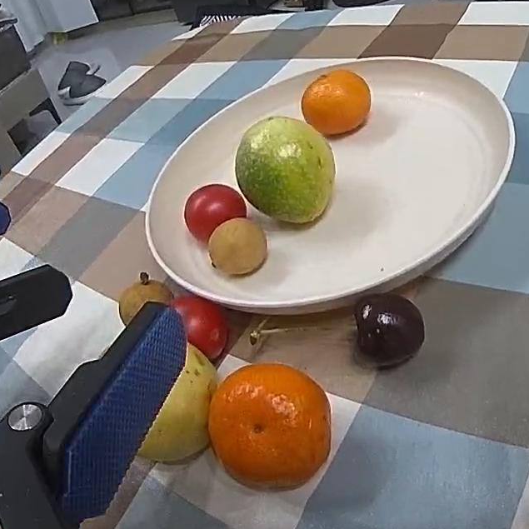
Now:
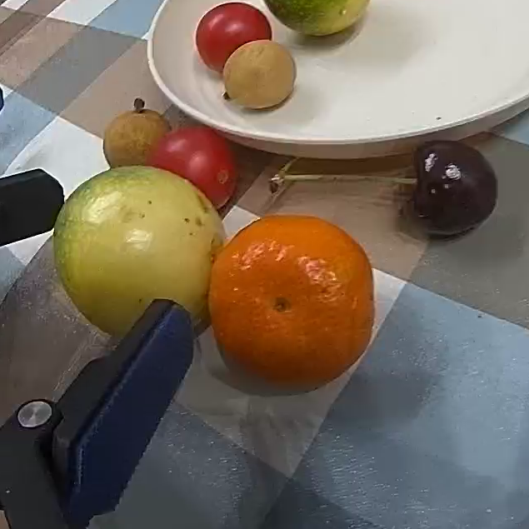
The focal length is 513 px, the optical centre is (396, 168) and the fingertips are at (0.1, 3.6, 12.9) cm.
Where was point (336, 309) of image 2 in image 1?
[296, 429]
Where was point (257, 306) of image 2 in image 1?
[241, 430]
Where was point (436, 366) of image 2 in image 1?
[388, 465]
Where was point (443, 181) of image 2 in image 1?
[376, 327]
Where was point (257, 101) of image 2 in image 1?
[238, 268]
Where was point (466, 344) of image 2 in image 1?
[410, 447]
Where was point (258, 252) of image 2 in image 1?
[239, 393]
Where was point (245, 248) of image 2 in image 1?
[230, 390]
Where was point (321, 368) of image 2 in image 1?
[292, 472]
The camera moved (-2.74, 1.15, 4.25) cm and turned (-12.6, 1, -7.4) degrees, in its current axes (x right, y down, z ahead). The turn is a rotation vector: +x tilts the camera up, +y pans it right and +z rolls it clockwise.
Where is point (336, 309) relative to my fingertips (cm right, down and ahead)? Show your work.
Match in image 1: (296, 429)
Lens distortion: too large to triangulate
Depth: about 11.1 cm
Right of the camera = (x - centre x) * depth / focal length = (336 - 396) * 11.1 / 513 = -1.3 cm
Down from the camera = (y - centre y) * depth / focal length = (309 - 168) * 11.1 / 513 = 3.1 cm
Offset = (right, down, depth) - fingertips = (-1.3, 3.1, 11.1) - (0.1, 3.6, 12.9) = (-1.4, -0.5, -1.8) cm
If I closed now, would that point be between the fingertips? yes
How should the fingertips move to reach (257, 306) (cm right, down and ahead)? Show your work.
Match in image 1: (241, 430)
Lens distortion: too large to triangulate
Depth: about 11.0 cm
Right of the camera: about -3.2 cm
Down from the camera: about 3.1 cm
Offset = (right, down, depth) - fingertips = (-3.2, 3.1, 11.0) - (0.1, 3.6, 12.9) = (-3.3, -0.5, -1.9) cm
If I closed now, would that point be between the fingertips? maybe
